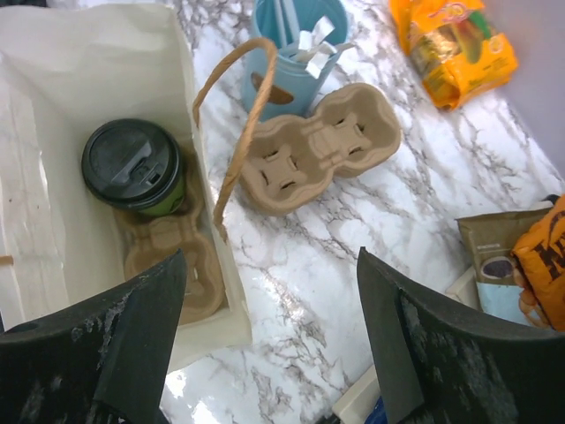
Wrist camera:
distance from camera to the surface at <226, 362>? Answer: approximately 44 centimetres
Work out how far the takeout coffee located at <133, 168> is from the camera's viewpoint. Answer: approximately 32 centimetres
depth of the surface at <190, 378> Answer: approximately 43 centimetres
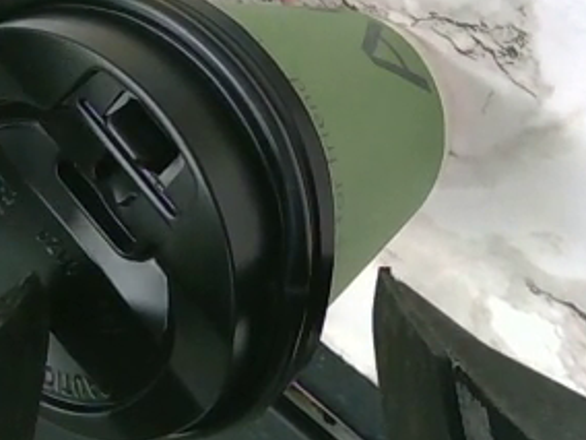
distance from camera to the surface at <582, 89>? Answer: approximately 21 centimetres
Work out how far the surface at <300, 343> is from the camera's viewpoint. Answer: approximately 14 centimetres
depth of the lid located at <118, 234> Answer: approximately 13 centimetres
